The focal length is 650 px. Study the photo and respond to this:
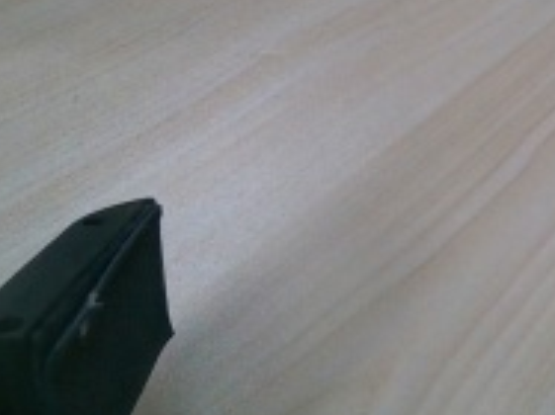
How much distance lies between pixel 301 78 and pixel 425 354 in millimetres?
76

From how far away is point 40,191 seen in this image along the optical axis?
0.14 m

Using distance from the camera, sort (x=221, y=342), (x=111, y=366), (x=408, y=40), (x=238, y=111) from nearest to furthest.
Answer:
(x=111, y=366), (x=221, y=342), (x=238, y=111), (x=408, y=40)

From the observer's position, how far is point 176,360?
0.13 meters

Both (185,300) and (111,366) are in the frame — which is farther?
(185,300)

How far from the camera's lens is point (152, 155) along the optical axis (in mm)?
149

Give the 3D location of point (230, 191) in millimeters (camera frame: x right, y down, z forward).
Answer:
(-10, -4, 149)

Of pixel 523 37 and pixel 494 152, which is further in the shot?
pixel 523 37

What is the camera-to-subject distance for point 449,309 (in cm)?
14.8

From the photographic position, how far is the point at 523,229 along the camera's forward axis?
0.16 metres

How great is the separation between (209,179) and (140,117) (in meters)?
0.02

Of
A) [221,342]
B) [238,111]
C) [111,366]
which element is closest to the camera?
[111,366]

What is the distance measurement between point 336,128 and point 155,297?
0.263ft

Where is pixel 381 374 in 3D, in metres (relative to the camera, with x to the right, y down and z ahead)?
(0.023, 0.036, 0.138)

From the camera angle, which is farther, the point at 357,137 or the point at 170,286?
the point at 357,137

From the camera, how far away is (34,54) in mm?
153

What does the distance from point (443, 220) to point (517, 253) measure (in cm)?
2.1

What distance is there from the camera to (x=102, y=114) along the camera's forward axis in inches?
5.94

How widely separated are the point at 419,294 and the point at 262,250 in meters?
0.04

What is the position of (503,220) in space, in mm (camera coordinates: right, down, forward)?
(59, 3, 162)

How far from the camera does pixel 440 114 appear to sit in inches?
6.79

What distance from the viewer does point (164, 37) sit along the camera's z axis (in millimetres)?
163
